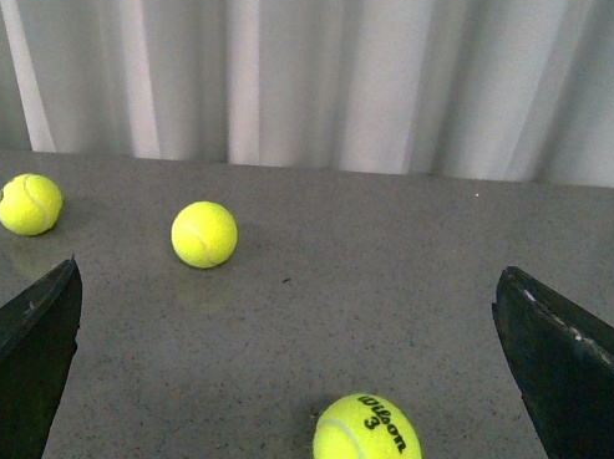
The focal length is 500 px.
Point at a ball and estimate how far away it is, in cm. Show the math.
Location: (366, 431)
Opposite edges: (316, 426), (411, 426)
Size in pixels = 411 − 316 = 95 px
Actual size ≈ 6.1 cm
Depth = focal length × actual size / size in pixels = 500 × 6.1 / 95 = 32.1 cm
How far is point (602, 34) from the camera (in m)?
0.60
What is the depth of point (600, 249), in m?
0.56
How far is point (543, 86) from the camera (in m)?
0.63
